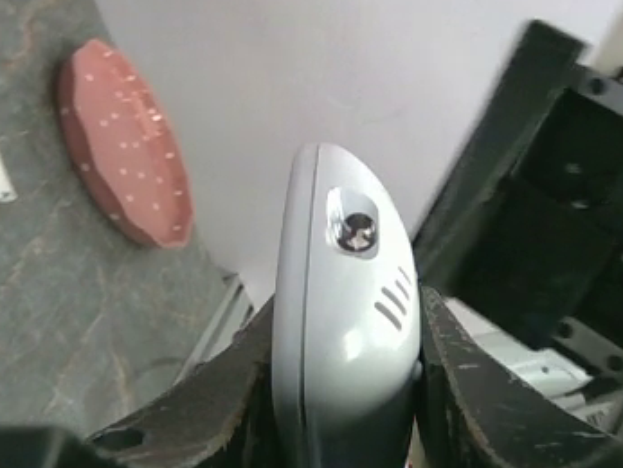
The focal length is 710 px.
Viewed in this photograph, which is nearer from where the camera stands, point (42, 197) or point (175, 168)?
point (42, 197)

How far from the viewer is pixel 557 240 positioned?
23.1 centimetres

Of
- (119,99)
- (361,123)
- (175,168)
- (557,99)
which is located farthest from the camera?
(361,123)

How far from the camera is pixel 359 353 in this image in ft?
0.28

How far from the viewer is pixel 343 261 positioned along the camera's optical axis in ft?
0.30

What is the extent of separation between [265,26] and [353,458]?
71.6 centimetres

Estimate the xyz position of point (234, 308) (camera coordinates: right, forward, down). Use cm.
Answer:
(-8.5, 80.8, 8.4)

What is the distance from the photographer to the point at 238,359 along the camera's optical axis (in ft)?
0.35

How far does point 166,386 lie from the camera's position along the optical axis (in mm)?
584

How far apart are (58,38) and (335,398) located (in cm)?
60.7

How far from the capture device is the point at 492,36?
747 millimetres

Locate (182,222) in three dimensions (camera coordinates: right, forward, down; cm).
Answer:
(-12.2, 68.8, -1.1)

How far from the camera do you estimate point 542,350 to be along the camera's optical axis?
0.783ft

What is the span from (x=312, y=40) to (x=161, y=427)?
71.9 centimetres

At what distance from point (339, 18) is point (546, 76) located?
0.57m

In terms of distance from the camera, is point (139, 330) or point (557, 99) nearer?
point (557, 99)

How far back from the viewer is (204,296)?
732 millimetres

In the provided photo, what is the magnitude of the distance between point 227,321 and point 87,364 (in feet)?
0.95

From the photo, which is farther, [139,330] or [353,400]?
[139,330]

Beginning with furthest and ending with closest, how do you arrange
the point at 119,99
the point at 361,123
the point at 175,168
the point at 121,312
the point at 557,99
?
the point at 361,123 → the point at 175,168 → the point at 119,99 → the point at 121,312 → the point at 557,99

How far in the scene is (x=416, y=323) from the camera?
0.10 metres

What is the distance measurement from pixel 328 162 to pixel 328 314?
0.083 ft

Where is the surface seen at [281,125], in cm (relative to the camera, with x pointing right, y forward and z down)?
(-3.2, 79.4, -12.2)
